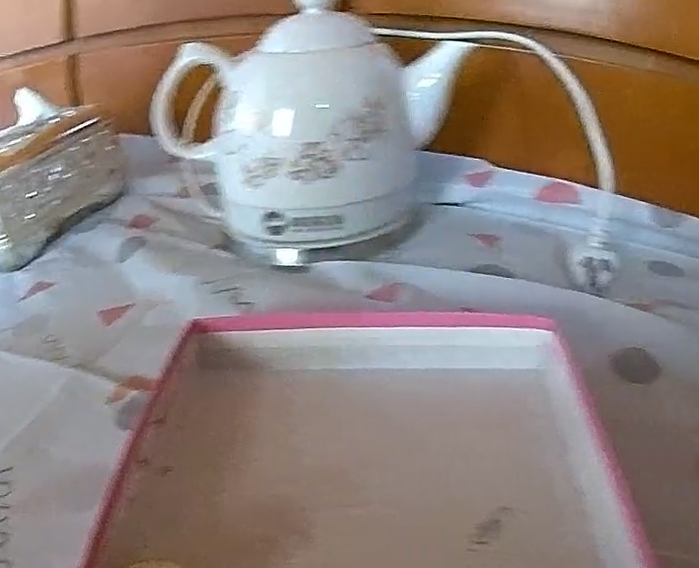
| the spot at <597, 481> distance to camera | 205 millimeters |
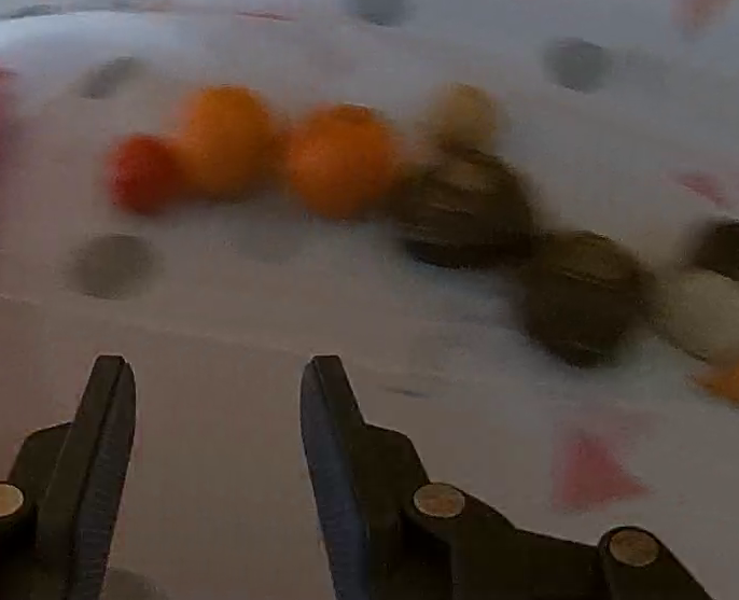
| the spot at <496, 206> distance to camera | 198 millimeters |
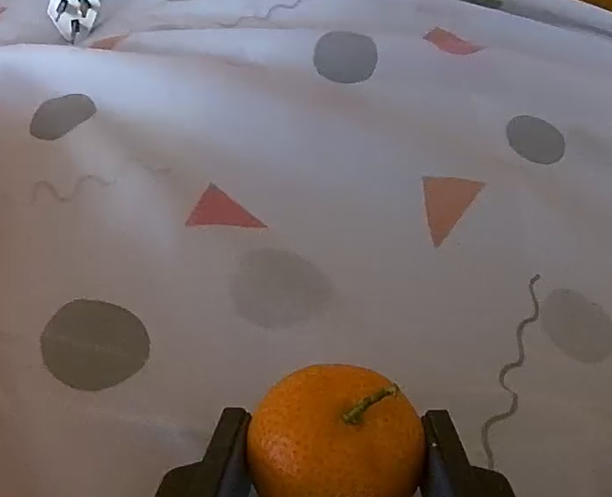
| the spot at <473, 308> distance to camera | 163 millimeters |
